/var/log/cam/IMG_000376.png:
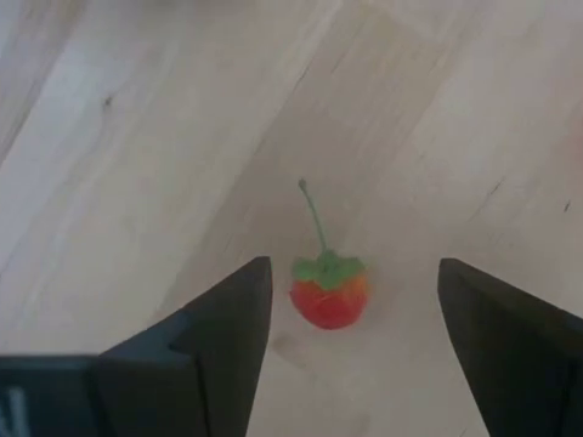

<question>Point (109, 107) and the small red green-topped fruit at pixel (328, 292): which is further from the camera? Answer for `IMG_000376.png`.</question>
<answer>Looks like point (109, 107).</answer>
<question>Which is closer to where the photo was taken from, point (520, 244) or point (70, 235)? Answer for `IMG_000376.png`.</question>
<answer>That's point (520, 244).</answer>
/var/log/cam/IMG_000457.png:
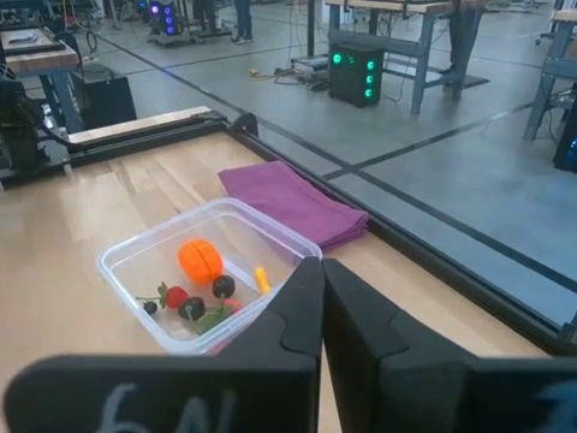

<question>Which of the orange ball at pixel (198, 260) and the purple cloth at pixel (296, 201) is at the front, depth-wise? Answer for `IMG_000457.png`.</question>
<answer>The orange ball is in front.</answer>
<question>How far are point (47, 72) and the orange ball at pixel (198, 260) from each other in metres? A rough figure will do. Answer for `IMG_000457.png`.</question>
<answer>Looks like 1.73 m.</answer>
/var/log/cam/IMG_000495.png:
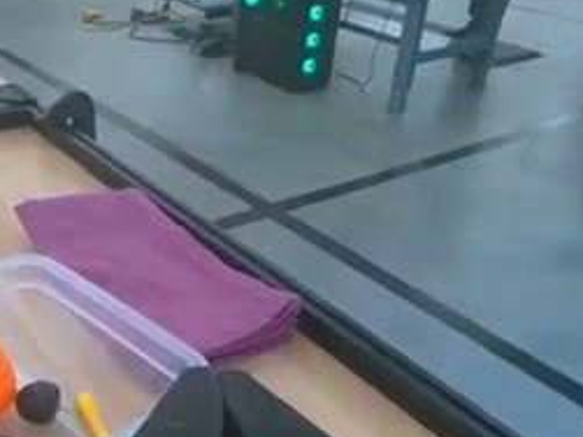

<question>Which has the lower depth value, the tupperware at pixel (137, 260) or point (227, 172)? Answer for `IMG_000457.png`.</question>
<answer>Pretty sure it's the tupperware at pixel (137, 260).</answer>
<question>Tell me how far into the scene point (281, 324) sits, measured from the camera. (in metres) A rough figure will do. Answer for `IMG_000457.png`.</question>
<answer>Looks like 0.07 m.</answer>
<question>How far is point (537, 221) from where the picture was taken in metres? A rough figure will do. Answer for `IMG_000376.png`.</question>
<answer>Its depth is about 0.14 m.</answer>
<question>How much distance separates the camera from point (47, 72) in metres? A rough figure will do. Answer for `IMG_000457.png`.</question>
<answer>1.68 m, roughly.</answer>
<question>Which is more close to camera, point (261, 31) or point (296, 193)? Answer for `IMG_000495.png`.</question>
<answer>Point (296, 193) is nearer.</answer>
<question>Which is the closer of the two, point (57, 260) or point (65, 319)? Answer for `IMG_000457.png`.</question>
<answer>Point (65, 319), by the look of it.</answer>
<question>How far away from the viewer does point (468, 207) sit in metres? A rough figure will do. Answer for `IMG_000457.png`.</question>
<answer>Roughly 2.15 m from the viewpoint.</answer>
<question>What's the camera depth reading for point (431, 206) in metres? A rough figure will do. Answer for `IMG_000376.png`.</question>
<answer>Close to 0.14 m.</answer>
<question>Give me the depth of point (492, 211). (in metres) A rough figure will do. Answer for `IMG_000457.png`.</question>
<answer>Looks like 2.11 m.</answer>
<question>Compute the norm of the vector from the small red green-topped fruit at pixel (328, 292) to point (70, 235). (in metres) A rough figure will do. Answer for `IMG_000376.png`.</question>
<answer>0.11 m</answer>
